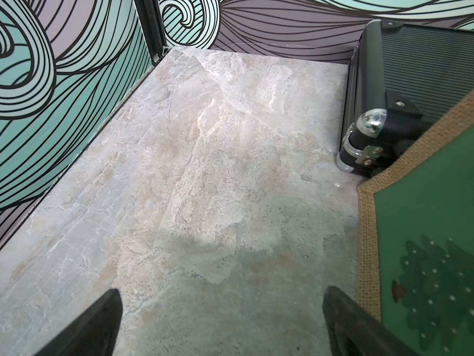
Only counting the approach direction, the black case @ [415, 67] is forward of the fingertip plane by 16.6cm.
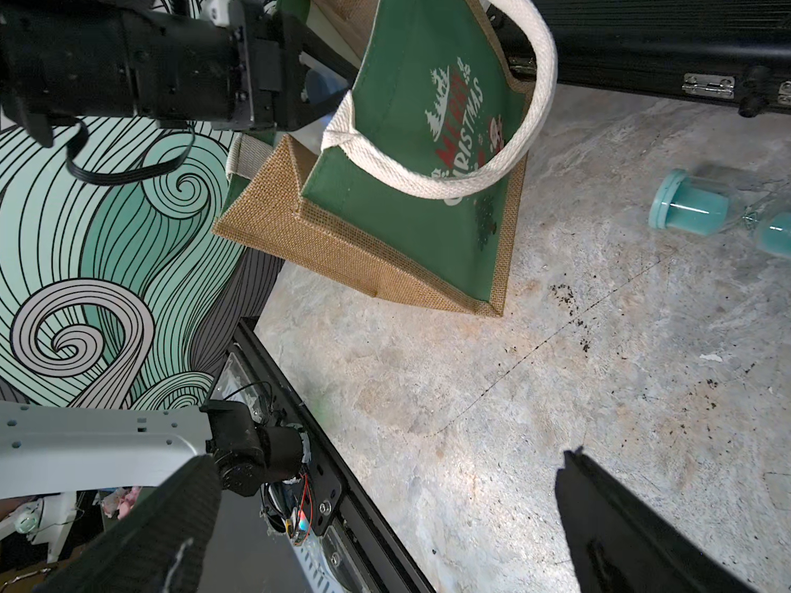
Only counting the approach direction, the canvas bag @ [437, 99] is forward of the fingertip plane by 22.7cm.
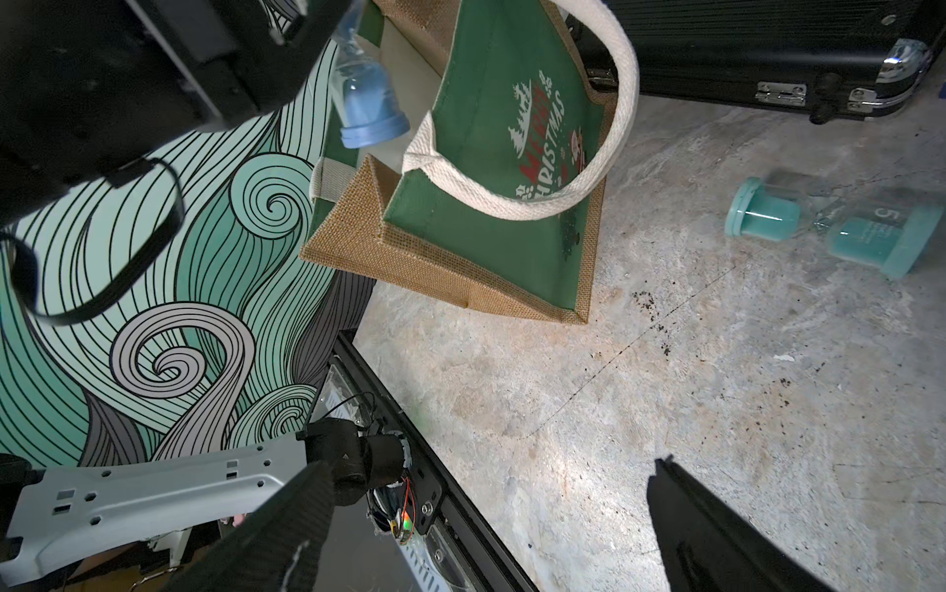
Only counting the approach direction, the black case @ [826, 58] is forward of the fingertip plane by 20.3cm.
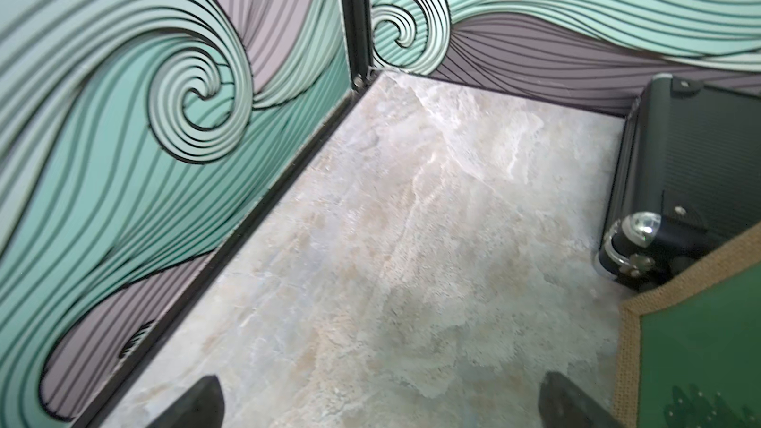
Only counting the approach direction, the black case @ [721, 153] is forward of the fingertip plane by 16.9cm.
